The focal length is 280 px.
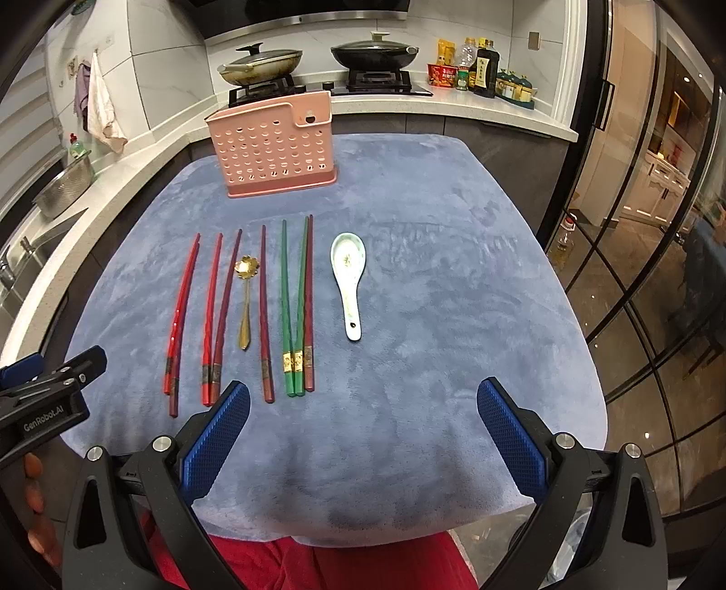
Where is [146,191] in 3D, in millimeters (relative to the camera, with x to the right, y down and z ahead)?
(-534, -278, 491)

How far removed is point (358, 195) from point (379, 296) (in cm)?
18.9

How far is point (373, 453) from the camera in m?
0.186

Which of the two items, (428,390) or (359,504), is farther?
(428,390)

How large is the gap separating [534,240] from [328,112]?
13.96 inches

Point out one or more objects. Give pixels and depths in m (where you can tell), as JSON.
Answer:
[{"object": "blue cloth", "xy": [454, 295], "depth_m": 0.272}, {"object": "gold spoon", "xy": [245, 300], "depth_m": 0.277}, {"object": "pink perforated utensil holder", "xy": [275, 145], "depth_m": 0.343}, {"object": "glass door", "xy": [645, 227]}, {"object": "white ceramic spoon", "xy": [350, 277], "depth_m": 0.282}]

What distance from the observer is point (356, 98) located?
644mm

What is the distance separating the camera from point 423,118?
680mm

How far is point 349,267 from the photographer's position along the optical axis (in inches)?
11.26

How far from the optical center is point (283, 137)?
335mm

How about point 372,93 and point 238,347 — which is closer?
point 238,347

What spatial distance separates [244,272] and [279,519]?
24.7cm

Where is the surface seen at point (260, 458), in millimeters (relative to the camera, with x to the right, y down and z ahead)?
(-80, 118, 182)

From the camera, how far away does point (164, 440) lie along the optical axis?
6.4 centimetres

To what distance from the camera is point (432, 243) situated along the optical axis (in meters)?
0.319

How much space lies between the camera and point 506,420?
0.271 feet

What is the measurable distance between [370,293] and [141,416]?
0.881ft

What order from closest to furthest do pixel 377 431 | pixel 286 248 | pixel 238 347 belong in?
pixel 377 431 < pixel 238 347 < pixel 286 248
